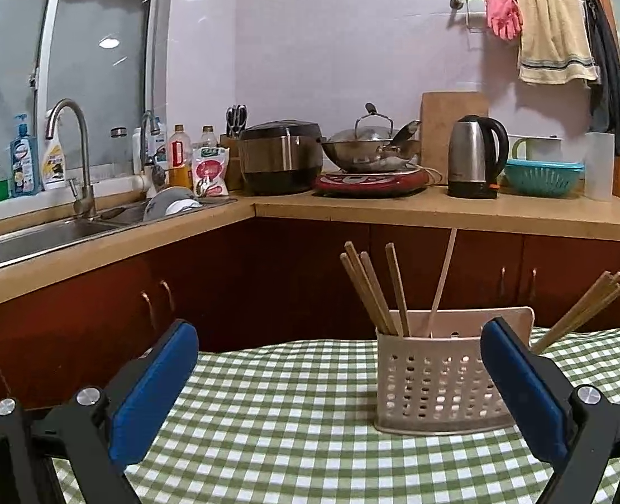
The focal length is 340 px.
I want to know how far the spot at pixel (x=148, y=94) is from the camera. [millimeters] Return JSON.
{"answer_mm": 1315}
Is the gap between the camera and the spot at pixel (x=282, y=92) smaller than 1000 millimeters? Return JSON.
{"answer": false}
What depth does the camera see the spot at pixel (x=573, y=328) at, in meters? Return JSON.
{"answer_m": 0.266}
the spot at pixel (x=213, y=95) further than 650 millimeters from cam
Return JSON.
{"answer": true}
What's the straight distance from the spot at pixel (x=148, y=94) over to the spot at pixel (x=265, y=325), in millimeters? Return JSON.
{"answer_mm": 1122}
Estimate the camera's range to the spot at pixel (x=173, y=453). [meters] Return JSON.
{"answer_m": 0.351}
